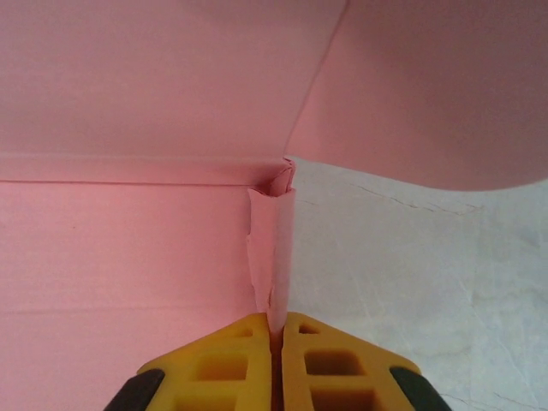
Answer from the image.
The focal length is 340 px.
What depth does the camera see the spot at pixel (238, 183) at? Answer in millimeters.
The spot at pixel (238, 183) is at a depth of 116 mm.
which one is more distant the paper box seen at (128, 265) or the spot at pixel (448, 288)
For the paper box seen at (128, 265) versus the spot at pixel (448, 288), the deeper object is the spot at pixel (448, 288).
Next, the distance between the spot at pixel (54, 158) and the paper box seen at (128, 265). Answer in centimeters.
The distance separating the spot at pixel (54, 158) and the paper box seen at (128, 265) is roughly 4.1 cm.
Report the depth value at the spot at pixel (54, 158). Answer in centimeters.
From the lens, the spot at pixel (54, 158) is about 10.5 cm away.
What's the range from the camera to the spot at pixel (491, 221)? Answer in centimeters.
The camera sees the spot at pixel (491, 221) at a depth of 13.4 cm.
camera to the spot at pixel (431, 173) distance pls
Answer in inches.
From the lens, the spot at pixel (431, 173) is about 5.0 in away.
